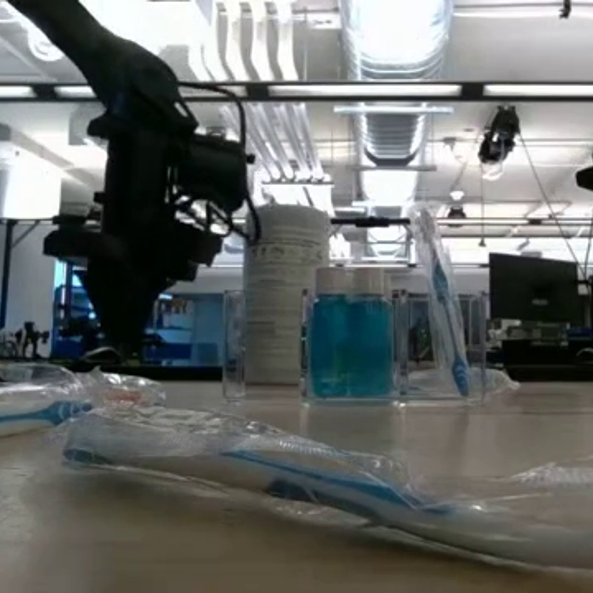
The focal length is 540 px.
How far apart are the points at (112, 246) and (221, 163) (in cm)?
15.6
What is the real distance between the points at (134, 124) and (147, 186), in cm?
6.1
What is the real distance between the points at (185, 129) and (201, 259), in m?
0.14
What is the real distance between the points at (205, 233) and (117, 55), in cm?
18.4
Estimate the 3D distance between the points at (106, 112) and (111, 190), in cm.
7.3
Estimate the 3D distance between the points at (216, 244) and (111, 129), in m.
0.14
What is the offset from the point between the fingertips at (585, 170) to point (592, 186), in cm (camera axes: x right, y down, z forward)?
1.1, 0.8, 1.5
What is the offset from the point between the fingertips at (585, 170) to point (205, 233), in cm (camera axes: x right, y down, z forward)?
-30.6, 2.9, 12.5
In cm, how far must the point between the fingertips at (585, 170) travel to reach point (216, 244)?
34.1
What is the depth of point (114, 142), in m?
0.51
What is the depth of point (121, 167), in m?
0.50
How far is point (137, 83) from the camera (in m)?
0.50
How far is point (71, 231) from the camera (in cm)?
43.7
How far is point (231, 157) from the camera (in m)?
0.56
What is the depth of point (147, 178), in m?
0.51
